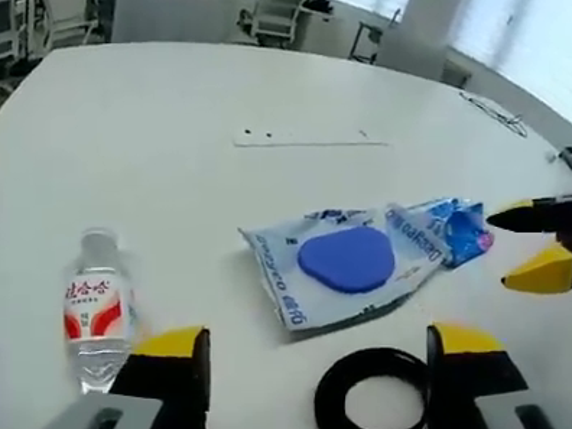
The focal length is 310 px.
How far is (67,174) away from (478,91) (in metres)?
2.803

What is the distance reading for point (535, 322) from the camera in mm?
282

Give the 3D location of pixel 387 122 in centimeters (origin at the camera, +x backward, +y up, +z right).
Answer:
(-63.8, 20.9, 22.8)

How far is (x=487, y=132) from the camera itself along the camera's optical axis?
34.09 inches

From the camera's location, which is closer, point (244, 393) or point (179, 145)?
point (244, 393)

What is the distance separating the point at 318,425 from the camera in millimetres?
181

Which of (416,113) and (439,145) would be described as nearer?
(439,145)

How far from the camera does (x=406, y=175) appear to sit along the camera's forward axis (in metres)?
0.473

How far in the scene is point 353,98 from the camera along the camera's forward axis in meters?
0.700

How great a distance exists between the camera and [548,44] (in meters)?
1.405

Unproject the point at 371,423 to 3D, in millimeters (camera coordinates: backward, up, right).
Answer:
(-187, -163, 60)

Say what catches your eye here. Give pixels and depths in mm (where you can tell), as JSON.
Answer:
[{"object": "small blue wrapper", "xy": [444, 231], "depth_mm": 333}, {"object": "white table", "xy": [166, 142], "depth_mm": 393}, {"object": "black coiled cable", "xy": [376, 409]}, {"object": "small water bottle", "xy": [97, 312]}]

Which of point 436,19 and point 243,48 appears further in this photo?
point 436,19

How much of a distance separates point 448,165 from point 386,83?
1.689 ft

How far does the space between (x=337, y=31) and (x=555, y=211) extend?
134.95 inches

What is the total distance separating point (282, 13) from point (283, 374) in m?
3.412

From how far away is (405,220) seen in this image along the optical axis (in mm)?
350

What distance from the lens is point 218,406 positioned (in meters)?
0.181
